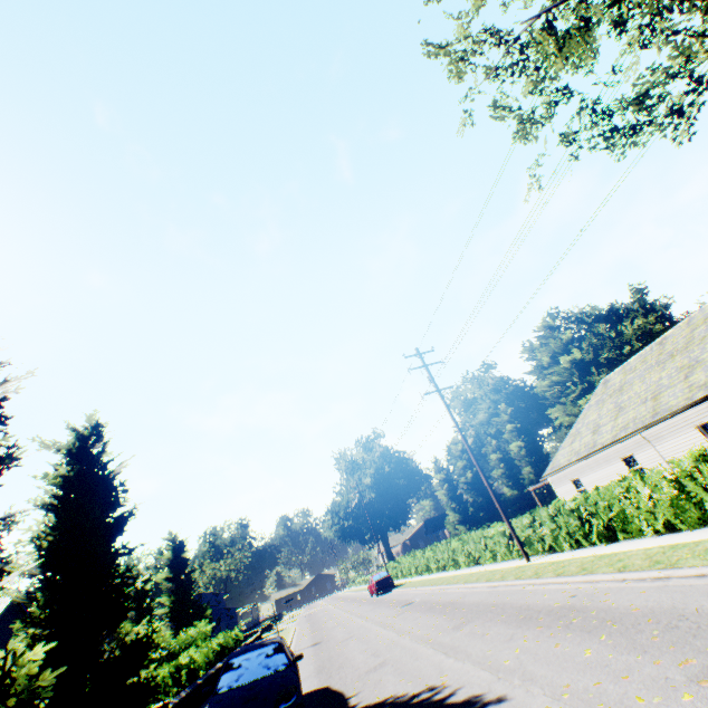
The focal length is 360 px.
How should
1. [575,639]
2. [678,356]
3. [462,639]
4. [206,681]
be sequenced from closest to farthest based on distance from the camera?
[575,639] < [462,639] < [206,681] < [678,356]

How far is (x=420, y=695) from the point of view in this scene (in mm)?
6685

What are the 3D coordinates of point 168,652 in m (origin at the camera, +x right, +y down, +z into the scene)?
(-11.80, 19.00, 22.64)

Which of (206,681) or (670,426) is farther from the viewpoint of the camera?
(670,426)

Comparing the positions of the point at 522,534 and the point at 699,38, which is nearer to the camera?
the point at 699,38

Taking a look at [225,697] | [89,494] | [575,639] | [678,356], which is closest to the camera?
[575,639]

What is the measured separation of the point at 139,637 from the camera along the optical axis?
35.6 feet

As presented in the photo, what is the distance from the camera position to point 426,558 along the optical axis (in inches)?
1208

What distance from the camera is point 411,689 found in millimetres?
7133

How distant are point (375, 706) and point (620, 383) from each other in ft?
83.1

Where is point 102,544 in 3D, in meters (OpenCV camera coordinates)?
(-8.23, 6.24, 11.67)

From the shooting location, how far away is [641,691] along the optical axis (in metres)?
4.17

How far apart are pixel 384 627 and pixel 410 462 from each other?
198ft

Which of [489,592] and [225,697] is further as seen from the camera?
[489,592]

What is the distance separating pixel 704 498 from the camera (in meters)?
9.40

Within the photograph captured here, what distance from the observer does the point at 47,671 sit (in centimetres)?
650

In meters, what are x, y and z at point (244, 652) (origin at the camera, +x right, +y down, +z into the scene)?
(-2.68, 7.30, 8.69)

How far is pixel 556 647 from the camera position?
6.29 metres

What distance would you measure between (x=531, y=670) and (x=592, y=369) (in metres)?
52.3

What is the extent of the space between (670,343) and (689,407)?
19.7ft

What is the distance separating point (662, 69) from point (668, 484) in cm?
1321

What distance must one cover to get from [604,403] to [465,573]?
15.0 metres

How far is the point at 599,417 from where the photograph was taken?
24690 millimetres
